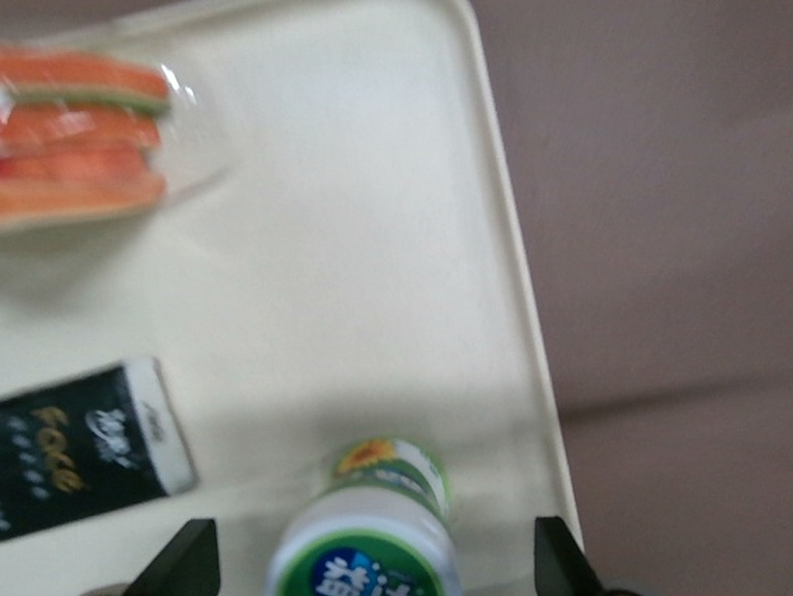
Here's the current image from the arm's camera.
<question>Say how the jaws should travel, in their own frame, to arrive at the green gum at x=364, y=584. Tell me briefly.</question>
<answer>0.3cm left, 0.8cm down and 1.7cm back in the hand's frame.</answer>
